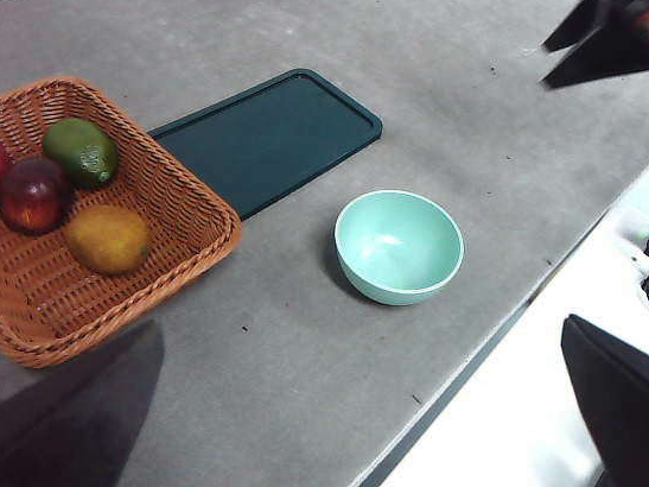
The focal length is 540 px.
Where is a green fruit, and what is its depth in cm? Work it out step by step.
Pixel: (81, 150)
Edge pixels: (56, 123), (110, 180)
Size in the image = sqrt((110 - 56)**2 + (180 - 123)**2) = 79 px
Real size ~ 7.4 cm
Distance = focal length * real size / size in the image = 540 * 7.4 / 79 = 50.6 cm
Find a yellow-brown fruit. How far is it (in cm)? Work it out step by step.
Pixel: (108, 239)
Edge pixels: (71, 219), (145, 257)
Size in the image = sqrt((145 - 71)**2 + (257 - 219)**2) = 83 px
Real size ~ 6.8 cm
Distance = focal length * real size / size in the image = 540 * 6.8 / 83 = 44.2 cm
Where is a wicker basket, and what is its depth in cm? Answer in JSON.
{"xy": [191, 261], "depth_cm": 43.4}
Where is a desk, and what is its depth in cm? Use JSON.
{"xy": [475, 131], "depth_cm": 70.5}
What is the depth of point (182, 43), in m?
0.742
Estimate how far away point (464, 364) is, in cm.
48.0
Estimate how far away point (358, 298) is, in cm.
50.9
